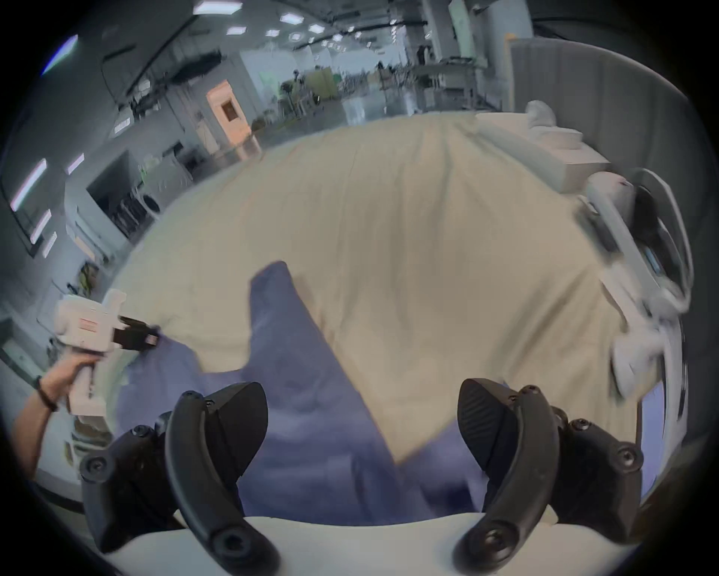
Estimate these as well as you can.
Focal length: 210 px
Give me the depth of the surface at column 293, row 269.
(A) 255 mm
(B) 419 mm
A
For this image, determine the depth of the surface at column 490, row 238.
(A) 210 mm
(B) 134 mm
A
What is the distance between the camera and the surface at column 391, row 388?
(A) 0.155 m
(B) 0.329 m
A
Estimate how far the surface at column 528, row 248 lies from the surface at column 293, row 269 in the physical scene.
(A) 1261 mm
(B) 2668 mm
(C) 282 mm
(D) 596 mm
C
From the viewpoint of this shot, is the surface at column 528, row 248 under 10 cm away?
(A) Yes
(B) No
B
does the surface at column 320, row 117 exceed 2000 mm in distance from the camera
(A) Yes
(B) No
A
